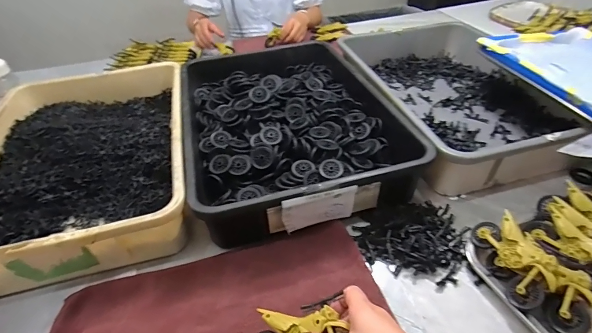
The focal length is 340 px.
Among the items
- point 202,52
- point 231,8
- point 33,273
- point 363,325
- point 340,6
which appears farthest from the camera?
point 340,6

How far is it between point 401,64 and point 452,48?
0.497 ft

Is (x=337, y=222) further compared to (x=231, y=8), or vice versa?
(x=231, y=8)

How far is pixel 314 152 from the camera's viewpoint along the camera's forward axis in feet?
1.84

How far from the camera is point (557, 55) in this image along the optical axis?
69.1 cm

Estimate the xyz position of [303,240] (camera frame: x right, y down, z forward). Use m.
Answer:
(0.010, 0.106, 0.486)

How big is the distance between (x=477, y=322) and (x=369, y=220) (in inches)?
7.37

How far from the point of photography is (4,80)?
2.463 feet

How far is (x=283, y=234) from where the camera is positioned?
48.9cm

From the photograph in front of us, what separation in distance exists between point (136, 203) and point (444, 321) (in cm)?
47.2

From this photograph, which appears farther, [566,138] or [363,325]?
[566,138]

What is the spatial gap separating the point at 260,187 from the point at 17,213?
1.233 ft

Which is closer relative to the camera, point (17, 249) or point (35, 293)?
point (17, 249)

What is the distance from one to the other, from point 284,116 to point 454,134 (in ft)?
1.11

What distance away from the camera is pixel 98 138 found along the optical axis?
609 mm

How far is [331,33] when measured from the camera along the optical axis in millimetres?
1118

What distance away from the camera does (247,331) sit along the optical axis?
39.9 centimetres

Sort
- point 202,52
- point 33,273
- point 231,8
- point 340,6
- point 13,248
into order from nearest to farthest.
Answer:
point 13,248, point 33,273, point 202,52, point 231,8, point 340,6

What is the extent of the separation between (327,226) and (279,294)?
0.405 ft

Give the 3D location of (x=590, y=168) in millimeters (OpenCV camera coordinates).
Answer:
(514, 3, 589)

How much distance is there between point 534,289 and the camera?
0.38 m

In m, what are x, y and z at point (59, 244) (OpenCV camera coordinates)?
(-0.285, 0.094, 0.406)

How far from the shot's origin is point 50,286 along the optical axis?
456 millimetres
